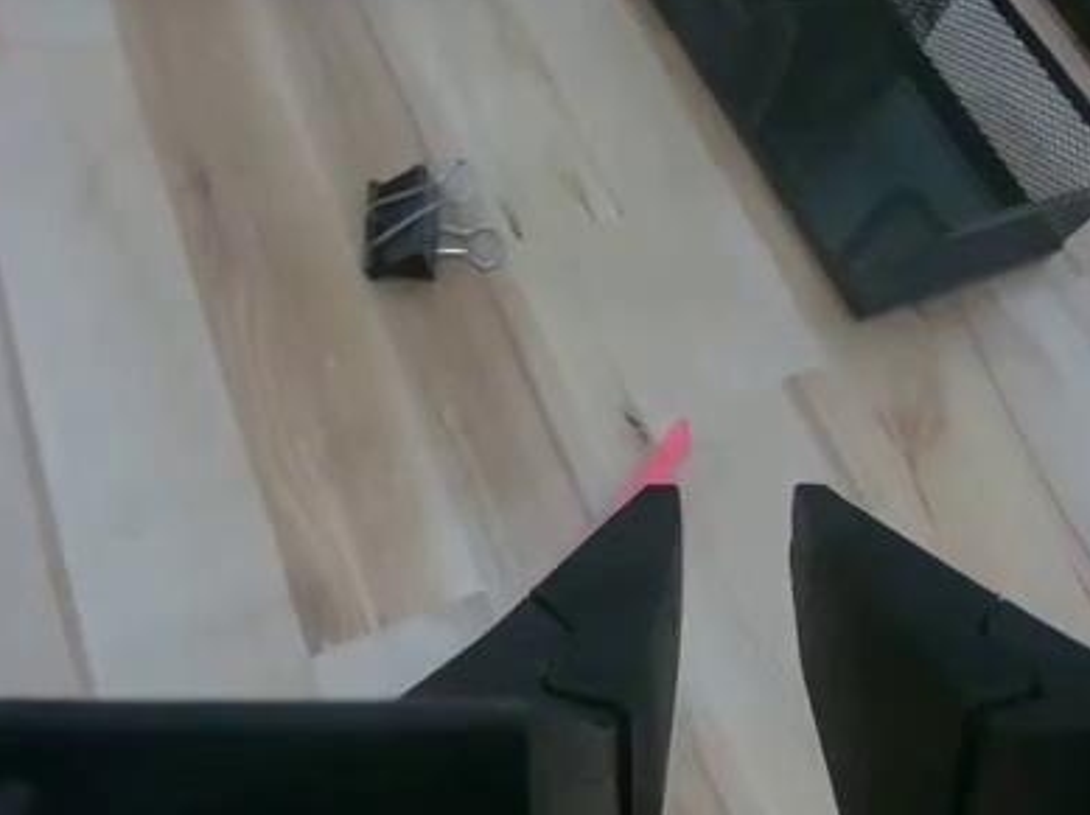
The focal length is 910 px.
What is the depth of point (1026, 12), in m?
0.434
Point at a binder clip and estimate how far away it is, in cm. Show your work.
Position in the image: (413, 239)
Edges: (428, 168), (435, 274)
Span in the image = sqrt((435 - 428)^2 + (274 - 168)^2) = 106 px
Physical span: about 3.3 cm
Depth = focal length * physical span / span in the image = 910 * 3.3 / 106 = 28.3 cm
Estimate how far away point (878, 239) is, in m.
0.291
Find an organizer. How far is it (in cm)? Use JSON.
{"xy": [942, 155], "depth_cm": 36.4}
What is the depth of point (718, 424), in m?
0.275
